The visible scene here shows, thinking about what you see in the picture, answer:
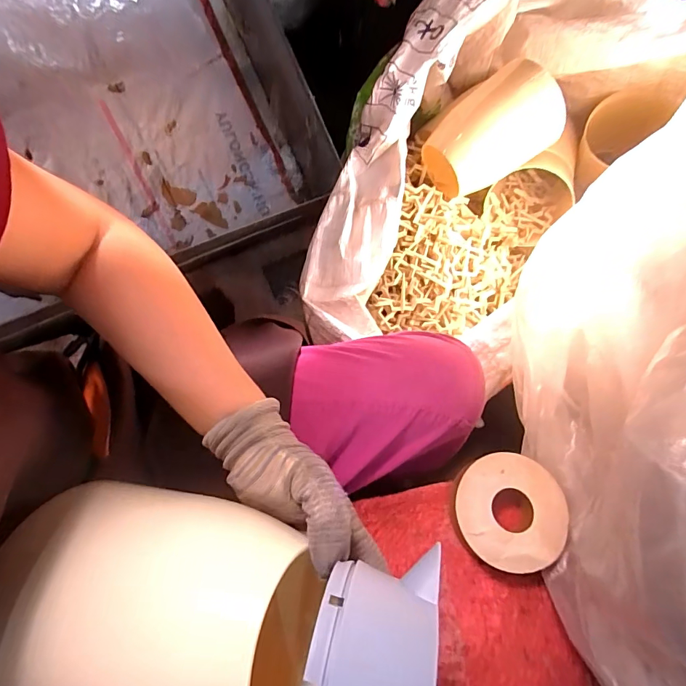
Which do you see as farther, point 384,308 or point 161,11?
point 161,11

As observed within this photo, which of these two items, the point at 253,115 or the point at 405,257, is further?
the point at 253,115

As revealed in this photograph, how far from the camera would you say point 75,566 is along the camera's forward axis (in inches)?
9.55

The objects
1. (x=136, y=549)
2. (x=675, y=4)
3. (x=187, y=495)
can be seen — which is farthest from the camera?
(x=675, y=4)

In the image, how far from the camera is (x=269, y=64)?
76.6cm

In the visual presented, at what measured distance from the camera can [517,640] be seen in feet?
1.195

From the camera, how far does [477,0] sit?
571 millimetres

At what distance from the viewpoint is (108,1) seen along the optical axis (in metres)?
0.737

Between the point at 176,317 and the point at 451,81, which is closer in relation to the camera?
the point at 176,317

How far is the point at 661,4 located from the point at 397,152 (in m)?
0.390

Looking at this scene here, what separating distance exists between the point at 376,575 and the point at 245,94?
0.873 metres

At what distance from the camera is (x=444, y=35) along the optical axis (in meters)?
0.560

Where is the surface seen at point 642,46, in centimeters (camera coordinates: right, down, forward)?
(40.9, -40.5, 56.0)

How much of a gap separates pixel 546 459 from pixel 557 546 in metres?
0.078

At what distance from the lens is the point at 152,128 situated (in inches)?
29.80

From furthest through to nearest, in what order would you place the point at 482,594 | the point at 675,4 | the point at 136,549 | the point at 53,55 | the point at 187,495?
1. the point at 53,55
2. the point at 675,4
3. the point at 482,594
4. the point at 187,495
5. the point at 136,549

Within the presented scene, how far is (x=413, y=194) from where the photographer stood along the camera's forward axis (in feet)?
2.230

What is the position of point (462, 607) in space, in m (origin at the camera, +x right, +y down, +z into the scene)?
(0.108, 0.239, 0.370)

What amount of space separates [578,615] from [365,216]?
0.527m

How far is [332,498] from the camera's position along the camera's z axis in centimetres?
24.1

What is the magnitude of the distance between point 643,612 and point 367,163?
0.629 metres

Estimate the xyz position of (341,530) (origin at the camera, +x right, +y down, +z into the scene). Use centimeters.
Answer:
(-0.1, 10.8, 23.6)

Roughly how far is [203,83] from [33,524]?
2.603 ft
